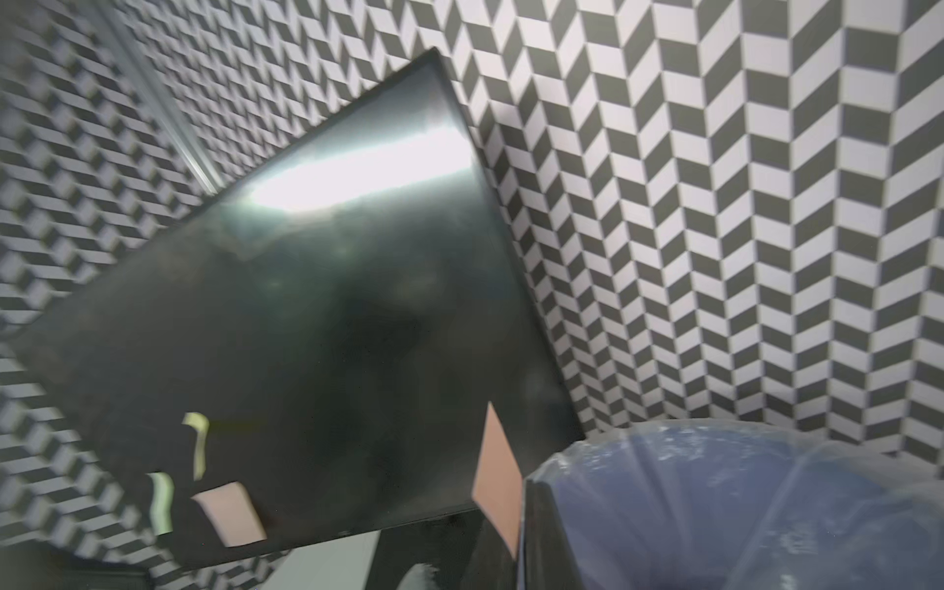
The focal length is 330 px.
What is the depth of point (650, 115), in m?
0.27
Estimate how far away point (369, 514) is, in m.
0.36
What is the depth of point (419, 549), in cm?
51.0
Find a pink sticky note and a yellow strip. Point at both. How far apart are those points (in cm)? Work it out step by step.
Pink sticky note: pixel (227, 507), depth ≈ 39.5 cm
Yellow strip: pixel (194, 419), depth ≈ 36.3 cm
Gap in the image plane ≈ 10.9 cm
Depth gap = 39.5 − 36.3 = 3.2 cm
Distance = √(gap in the image plane² + depth gap²) = √(10.9² + 3.2²) = 11.4 cm
